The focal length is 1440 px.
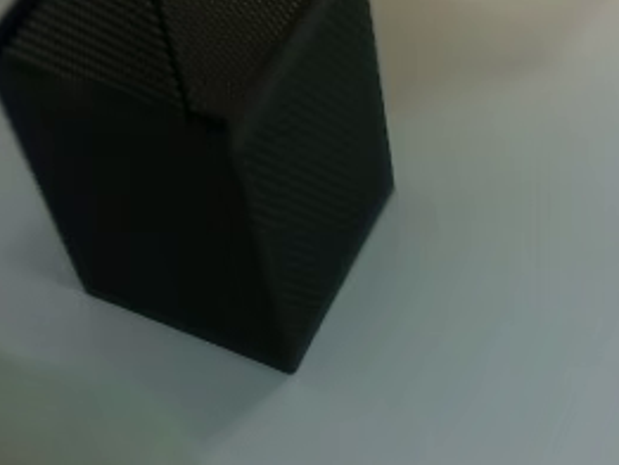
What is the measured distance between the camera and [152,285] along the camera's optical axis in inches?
15.80

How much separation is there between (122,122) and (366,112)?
8.3 centimetres

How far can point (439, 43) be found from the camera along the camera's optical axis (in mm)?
469

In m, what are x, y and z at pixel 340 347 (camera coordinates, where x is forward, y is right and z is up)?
(0.410, 0.008, -0.032)

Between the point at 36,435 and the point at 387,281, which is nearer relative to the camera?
the point at 36,435

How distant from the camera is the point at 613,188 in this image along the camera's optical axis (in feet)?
1.41

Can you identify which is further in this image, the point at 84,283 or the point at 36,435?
the point at 84,283

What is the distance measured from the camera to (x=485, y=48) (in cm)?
46.5

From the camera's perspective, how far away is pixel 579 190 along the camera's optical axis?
0.43 metres

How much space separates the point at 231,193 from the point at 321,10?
48 mm

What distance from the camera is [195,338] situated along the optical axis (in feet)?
1.37

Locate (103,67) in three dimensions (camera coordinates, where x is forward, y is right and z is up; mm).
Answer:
(392, -57, 45)

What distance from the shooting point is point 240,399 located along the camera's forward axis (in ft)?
1.33

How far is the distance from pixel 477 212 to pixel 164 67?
102 mm

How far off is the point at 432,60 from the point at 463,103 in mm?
20

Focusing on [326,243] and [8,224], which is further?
[8,224]

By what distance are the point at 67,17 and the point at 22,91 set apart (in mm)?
33

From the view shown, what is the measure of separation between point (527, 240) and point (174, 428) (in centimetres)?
11.4

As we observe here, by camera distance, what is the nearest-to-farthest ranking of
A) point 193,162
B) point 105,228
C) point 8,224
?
point 193,162 < point 105,228 < point 8,224

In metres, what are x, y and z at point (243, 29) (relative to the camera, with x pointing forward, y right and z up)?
(0.402, -0.018, 0.057)

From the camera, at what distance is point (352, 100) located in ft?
1.24

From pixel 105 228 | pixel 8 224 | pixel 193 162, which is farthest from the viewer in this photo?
pixel 8 224

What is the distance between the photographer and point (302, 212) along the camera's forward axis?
0.37 m
